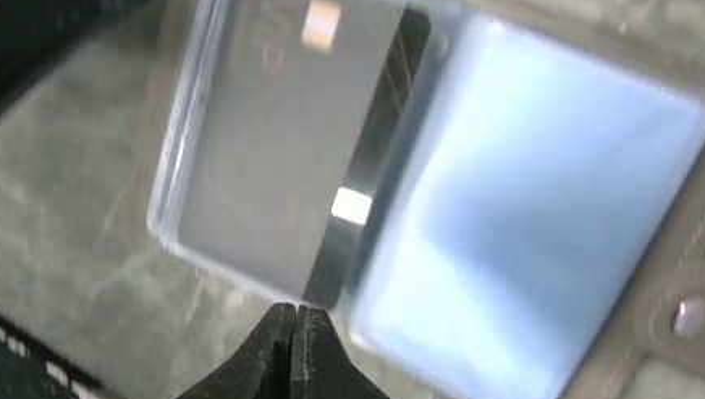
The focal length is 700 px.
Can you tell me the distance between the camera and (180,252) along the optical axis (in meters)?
0.233

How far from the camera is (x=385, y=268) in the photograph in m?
0.201

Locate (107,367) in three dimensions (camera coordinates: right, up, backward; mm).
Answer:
(-92, -63, -256)

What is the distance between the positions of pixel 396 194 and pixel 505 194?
0.030m

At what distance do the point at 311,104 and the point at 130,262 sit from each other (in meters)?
0.091

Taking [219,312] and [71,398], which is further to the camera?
[71,398]

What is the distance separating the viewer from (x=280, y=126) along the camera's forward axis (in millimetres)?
208

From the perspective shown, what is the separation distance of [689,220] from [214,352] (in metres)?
0.151

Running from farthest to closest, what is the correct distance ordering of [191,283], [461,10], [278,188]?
[191,283]
[278,188]
[461,10]

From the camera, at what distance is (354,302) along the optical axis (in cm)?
20.9

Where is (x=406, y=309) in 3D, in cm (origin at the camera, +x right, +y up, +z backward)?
(1.5, -3.2, -20.0)

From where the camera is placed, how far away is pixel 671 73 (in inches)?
6.62

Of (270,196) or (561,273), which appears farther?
(270,196)

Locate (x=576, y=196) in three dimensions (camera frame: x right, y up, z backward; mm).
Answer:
(57, 1, -181)

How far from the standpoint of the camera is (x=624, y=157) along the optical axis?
175mm

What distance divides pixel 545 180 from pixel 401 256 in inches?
1.75

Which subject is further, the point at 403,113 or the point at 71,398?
the point at 71,398

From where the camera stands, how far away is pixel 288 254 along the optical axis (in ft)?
0.711

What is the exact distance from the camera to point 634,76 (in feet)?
0.561

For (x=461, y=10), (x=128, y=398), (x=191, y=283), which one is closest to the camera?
(x=461, y=10)

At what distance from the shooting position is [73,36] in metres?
0.189

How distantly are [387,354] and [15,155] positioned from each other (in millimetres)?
154

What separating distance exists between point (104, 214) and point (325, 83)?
9.7 cm
